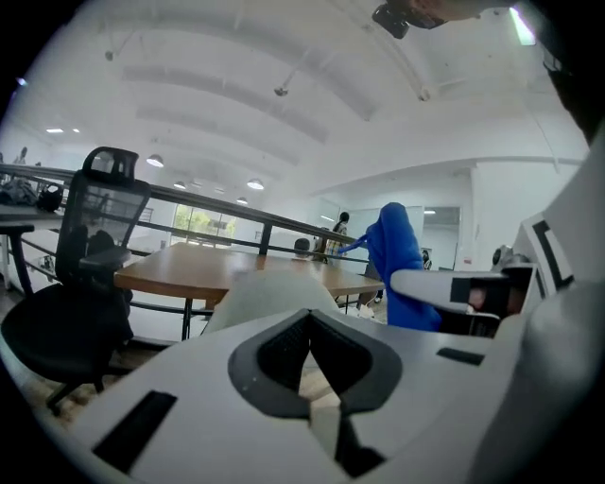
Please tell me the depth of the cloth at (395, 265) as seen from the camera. 0.13 m
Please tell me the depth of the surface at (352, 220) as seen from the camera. 4.69 m
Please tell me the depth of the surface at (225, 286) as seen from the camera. 0.29 m
